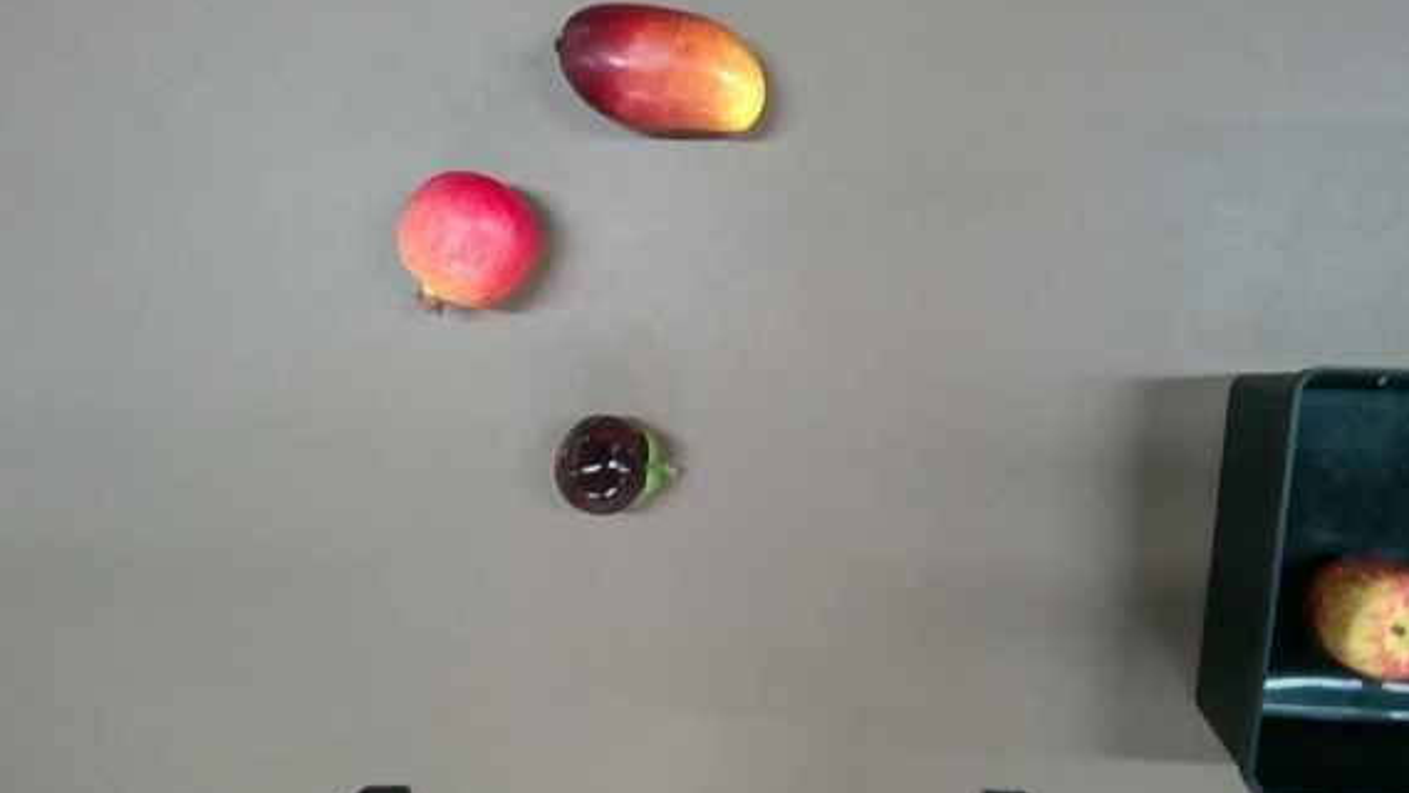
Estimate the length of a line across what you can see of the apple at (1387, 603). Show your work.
Actual size: about 6.6 cm
Edge pixels: (1364, 674), (1400, 566)
Apparent size = sqrt((1400 - 1364)^2 + (674 - 566)^2) = 114 px
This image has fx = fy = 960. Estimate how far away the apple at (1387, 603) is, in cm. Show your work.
Distance from the camera = focal length * actual size / apparent size = 960 * 6.6 / 114 = 55.6 cm
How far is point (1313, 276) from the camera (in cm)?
57.8
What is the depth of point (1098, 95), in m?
0.57
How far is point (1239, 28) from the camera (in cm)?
55.7
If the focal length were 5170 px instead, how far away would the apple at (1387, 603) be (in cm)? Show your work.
Distance from the camera = focal length * actual size / apparent size = 5170 * 6.6 / 114 = 299.3 cm
